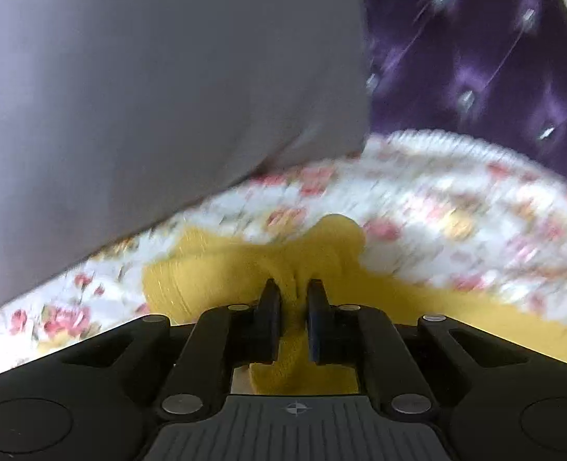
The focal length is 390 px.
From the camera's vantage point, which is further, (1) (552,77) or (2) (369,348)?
(1) (552,77)

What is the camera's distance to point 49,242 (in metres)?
0.17

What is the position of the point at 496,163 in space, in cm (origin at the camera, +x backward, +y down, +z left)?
(-32.8, -6.1, -20.4)

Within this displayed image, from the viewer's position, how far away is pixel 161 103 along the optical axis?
17.9cm

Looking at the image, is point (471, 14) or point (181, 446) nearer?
point (181, 446)

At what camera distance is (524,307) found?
208mm

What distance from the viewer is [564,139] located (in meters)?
0.33

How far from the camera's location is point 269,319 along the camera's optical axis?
0.11 metres

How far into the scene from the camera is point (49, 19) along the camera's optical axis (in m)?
0.13

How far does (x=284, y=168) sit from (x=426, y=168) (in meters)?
0.15

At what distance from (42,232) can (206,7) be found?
14.0 cm

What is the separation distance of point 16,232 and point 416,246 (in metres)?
0.23

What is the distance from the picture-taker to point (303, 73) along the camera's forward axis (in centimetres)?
23.1

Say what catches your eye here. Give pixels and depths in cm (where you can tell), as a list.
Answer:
- yellow garment (332,249)
- floral bedspread (482,218): 27.1 cm
- grey pillow (117,60): 15.6 cm

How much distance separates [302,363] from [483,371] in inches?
3.33

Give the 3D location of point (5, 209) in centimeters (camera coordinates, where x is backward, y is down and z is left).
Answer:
(-14.6, -0.7, 12.8)

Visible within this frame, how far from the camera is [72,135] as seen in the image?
0.15m

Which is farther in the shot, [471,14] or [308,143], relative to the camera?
[471,14]
